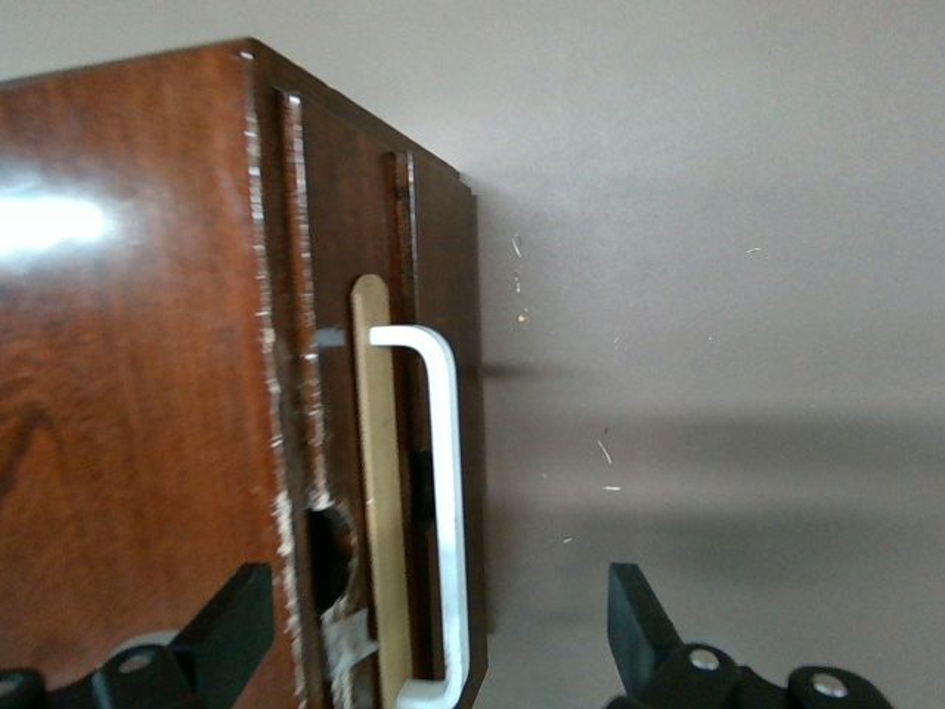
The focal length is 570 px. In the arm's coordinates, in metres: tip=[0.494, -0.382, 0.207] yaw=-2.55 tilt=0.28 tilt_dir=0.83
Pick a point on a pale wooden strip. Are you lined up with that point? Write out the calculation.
Pale wooden strip: pixel (380, 486)
Where the gripper would land: (550, 407)
Gap right in the picture ≈ -0.041 m
Gap up in the picture ≈ 0.005 m (measured in the arm's xy plane; from this camera angle, the point appears below the landing spot)
Picture right, in the arm's axes = (cos(yaw), sin(yaw)) = (cos(-2.55), sin(-2.55)) = (-0.830, -0.558)
Picture up, in the arm's axes = (-sin(yaw), cos(yaw)) = (0.558, -0.830)
Move = gap right · picture right + gap up · picture up = -0.041 · (-0.830, -0.558) + 0.005 · (0.558, -0.830) = (0.037, 0.019) m
New position = tip + move = (0.494, -0.382) + (0.037, 0.019) = (0.531, -0.363) m
Distance to move = √(0.037² + 0.019²) = 0.042 m
Lined up (within 0.02 m)? 0.042 ≥ 0.02, so no
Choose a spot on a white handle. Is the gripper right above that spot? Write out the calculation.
White handle: pixel (442, 516)
Where the gripper would land: (550, 407)
Gap right in the picture ≈ -0.017 m
Gap up in the picture ≈ -0.006 m
Picture right, in the arm's axes = (cos(yaw), sin(yaw)) = (cos(-2.55), sin(-2.55)) = (-0.830, -0.558)
Picture up, in the arm's axes = (-sin(yaw), cos(yaw)) = (0.558, -0.830)
Move = gap right · picture right + gap up · picture up = -0.017 · (-0.830, -0.558) + (-0.006) · (0.558, -0.830) = (0.011, 0.014) m
New position = tip + move = (0.494, -0.382) + (0.011, 0.014) = (0.505, -0.368) m
Distance to move = √(0.011² + 0.014²) = 0.018 m
Lined up (within 0.02 m)? 0.018 < 0.02, so yes
